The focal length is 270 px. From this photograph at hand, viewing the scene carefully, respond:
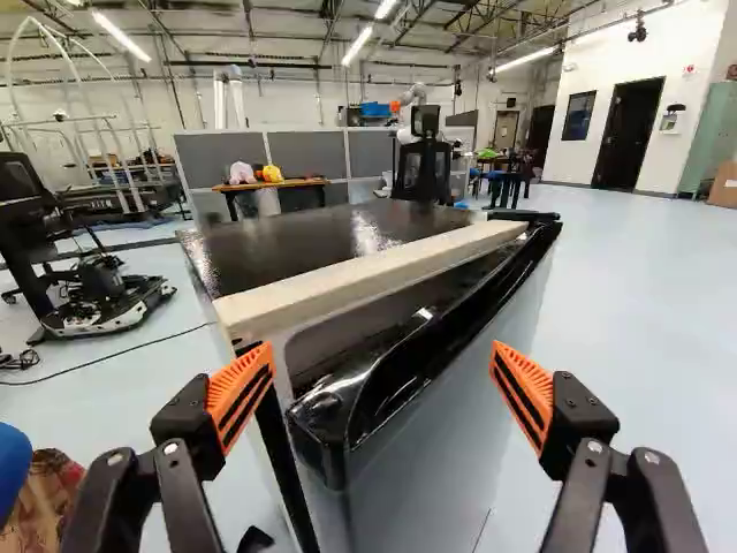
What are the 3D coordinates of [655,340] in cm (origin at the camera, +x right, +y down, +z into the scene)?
(137.1, 25.8, 134.2)

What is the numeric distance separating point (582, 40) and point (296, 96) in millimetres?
6146

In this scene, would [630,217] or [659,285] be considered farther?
[630,217]

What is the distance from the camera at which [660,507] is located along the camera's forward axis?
82 mm

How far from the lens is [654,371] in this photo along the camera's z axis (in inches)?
45.52

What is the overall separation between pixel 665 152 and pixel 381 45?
606.5 centimetres

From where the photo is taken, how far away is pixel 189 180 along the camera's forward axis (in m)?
2.570

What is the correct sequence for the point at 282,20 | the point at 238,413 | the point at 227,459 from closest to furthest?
1. the point at 238,413
2. the point at 227,459
3. the point at 282,20

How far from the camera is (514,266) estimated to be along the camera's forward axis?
33.3cm

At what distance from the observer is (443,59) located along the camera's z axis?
21.522ft

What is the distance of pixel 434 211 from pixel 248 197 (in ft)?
9.662

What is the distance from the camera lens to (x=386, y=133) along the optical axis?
3.135 meters

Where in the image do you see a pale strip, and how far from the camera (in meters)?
(375, 271), 0.251 meters

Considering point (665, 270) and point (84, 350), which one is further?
point (665, 270)

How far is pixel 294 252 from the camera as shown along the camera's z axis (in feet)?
1.002

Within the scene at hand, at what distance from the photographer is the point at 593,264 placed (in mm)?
2252

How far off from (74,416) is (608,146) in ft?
26.140

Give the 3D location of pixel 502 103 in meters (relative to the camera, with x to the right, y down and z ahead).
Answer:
(3.087, -4.682, 6.868)
